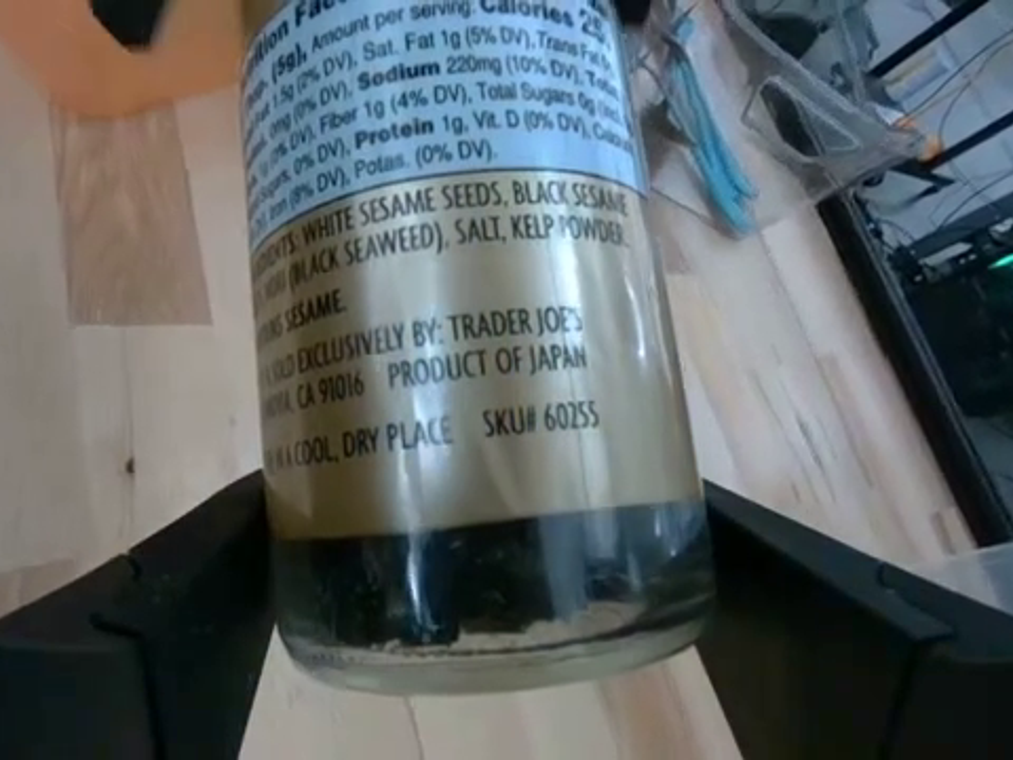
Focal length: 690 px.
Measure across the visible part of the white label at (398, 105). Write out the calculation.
Physical size: about 5.1 cm
Edge pixels: (243, 128), (621, 73)
Apparent size = sqrt((621 - 243)^2 + (128 - 73)^2) = 382 px
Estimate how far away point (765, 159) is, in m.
0.396
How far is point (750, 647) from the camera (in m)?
0.082
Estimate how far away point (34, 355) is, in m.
0.214
